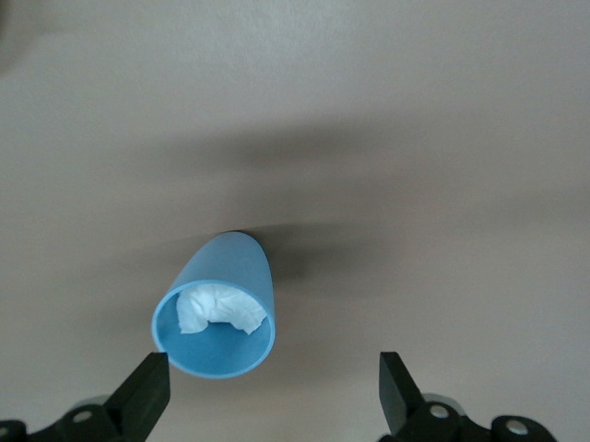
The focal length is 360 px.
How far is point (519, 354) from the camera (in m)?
0.385
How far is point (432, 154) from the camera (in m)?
0.295
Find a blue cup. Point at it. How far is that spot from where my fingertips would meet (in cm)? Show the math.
Where the fingertips would meet: at (275, 359), depth: about 16.4 cm
Blue cup: at (219, 352), depth: about 26.1 cm
Forward = object depth - fingertip depth = 26.1 - 16.4 = 9.7 cm
Right of the fingertips: about -4.7 cm
Down from the fingertips: about 3.1 cm
Straight-line distance = sqrt(forward^2 + right^2 + down^2) = sqrt(9.7^2 + (-4.7)^2 + 3.1^2) = 11.2 cm
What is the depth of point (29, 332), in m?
0.348
